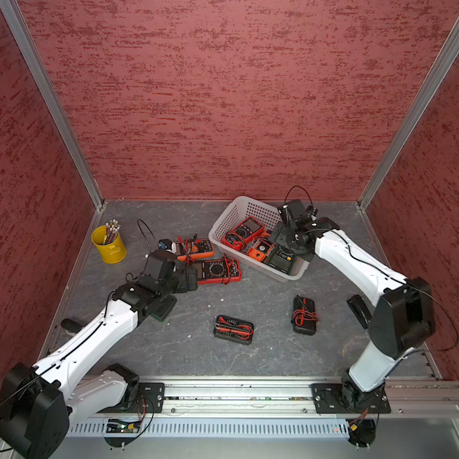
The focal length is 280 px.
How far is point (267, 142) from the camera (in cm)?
103.5
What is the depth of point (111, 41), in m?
0.782
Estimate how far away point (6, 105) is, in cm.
73.0
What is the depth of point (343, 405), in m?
0.733
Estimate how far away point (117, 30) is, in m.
0.764
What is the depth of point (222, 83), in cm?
86.6
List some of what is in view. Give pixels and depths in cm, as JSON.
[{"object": "yellow metal pen cup", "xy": [114, 252], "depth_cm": 97.2}, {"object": "pens in cup", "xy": [113, 226], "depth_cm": 91.2}]
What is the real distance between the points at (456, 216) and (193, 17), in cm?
91.2
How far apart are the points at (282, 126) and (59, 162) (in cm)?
79.6
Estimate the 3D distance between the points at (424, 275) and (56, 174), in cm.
127.7
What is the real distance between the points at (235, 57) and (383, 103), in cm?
52.0
